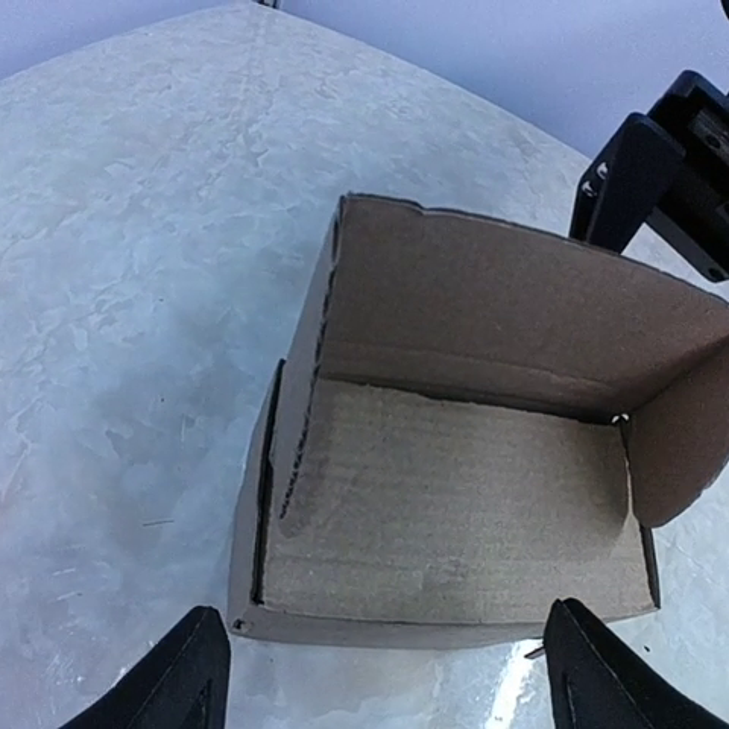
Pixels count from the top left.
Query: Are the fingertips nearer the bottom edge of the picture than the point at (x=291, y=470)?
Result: Yes.
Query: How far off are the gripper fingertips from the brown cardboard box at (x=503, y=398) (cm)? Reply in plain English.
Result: Distance from the fingertips to the brown cardboard box: 7.0 centimetres.
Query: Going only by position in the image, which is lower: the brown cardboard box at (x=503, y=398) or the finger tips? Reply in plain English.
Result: The finger tips are lower in the image.
